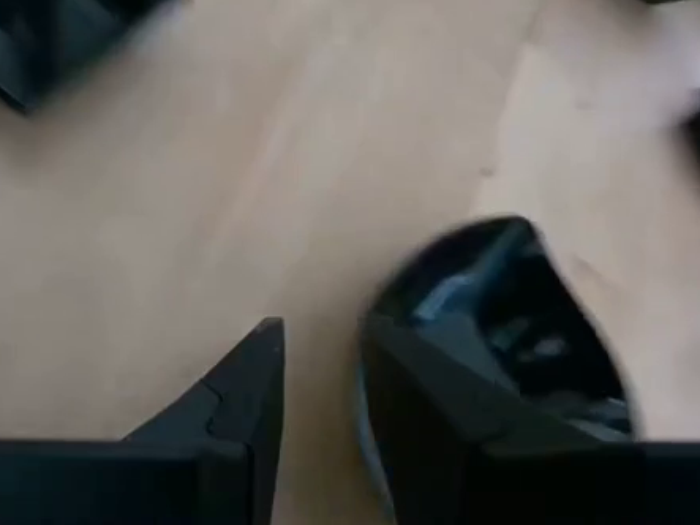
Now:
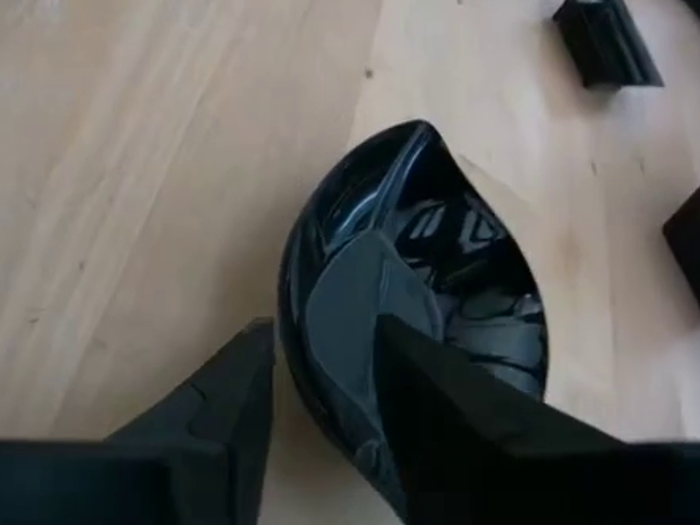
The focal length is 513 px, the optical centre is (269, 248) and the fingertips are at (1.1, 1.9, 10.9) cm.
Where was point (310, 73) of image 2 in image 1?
[431, 170]
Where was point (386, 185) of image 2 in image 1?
[476, 274]
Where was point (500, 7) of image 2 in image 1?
[625, 113]
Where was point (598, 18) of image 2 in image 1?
out of view
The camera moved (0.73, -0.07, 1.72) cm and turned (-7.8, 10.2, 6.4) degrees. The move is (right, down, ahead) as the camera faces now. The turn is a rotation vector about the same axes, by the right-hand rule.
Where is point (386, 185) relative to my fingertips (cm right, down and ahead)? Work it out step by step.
Match in image 1: (476, 274)
Lens distortion: too large to triangulate
Depth by eye ≈ 12.4 cm
Right of the camera = (x - centre x) · depth / focal length = (386 - 269) · 12.4 / 513 = 2.8 cm
Down from the camera = (y - centre y) · depth / focal length = (185 - 248) · 12.4 / 513 = -1.5 cm
Offset = (right, down, depth) - fingertips = (2.8, -1.5, 12.4) - (1.1, 1.9, 10.9) = (1.7, -3.4, 1.5) cm
If I closed now, would that point be between the fingertips? no
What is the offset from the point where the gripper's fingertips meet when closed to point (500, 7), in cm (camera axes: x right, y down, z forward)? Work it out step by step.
Match in image 1: (625, 113)
Lens distortion: small, but the parallax is too slight for a reliable depth
Depth by eye ≈ 24.5 cm
Right of the camera ≈ 11.1 cm
Down from the camera ≈ -11.7 cm
Offset = (right, down, depth) - fingertips = (11.1, -11.7, 24.5) - (1.1, 1.9, 10.9) = (10.0, -13.6, 13.6) cm
If I closed now, would that point be between the fingertips? no
